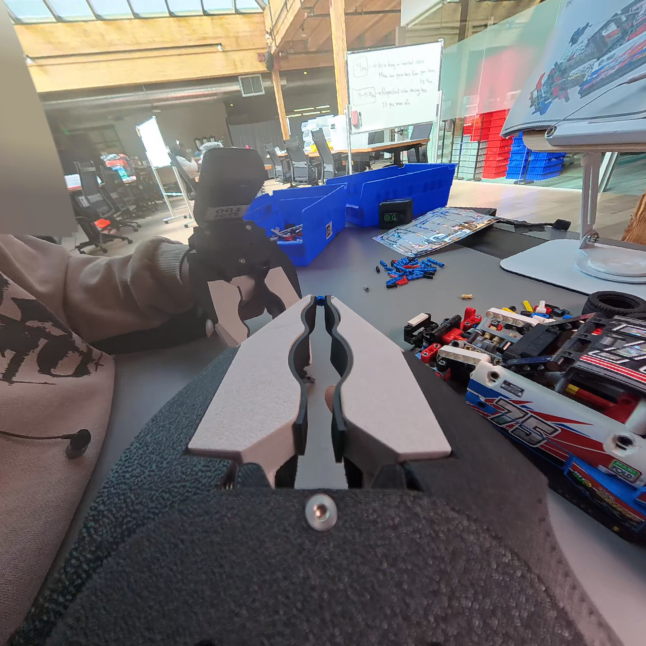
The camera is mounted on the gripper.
Compare the depth of the surface at [96, 190] and the surface at [68, 142]; which is closer to the camera? Answer in a sentence.
=> In the comparison between the surface at [96, 190] and the surface at [68, 142], the closer to the camera is the surface at [96, 190].
Compare the depth of the surface at [537, 372] and the surface at [115, 56]; which is closer to the camera? Answer in a sentence.
=> In the comparison between the surface at [537, 372] and the surface at [115, 56], the closer to the camera is the surface at [537, 372].
Compare the depth of the surface at [126, 8] and the surface at [631, 186]; which is closer to the camera? Answer in a sentence.
=> In the comparison between the surface at [126, 8] and the surface at [631, 186], the closer to the camera is the surface at [631, 186].
Find the distance between the surface at [537, 372] and the surface at [497, 163]. Answer in a sentence.
=> distance from the surface at [537, 372] to the surface at [497, 163] is roughly 559 cm
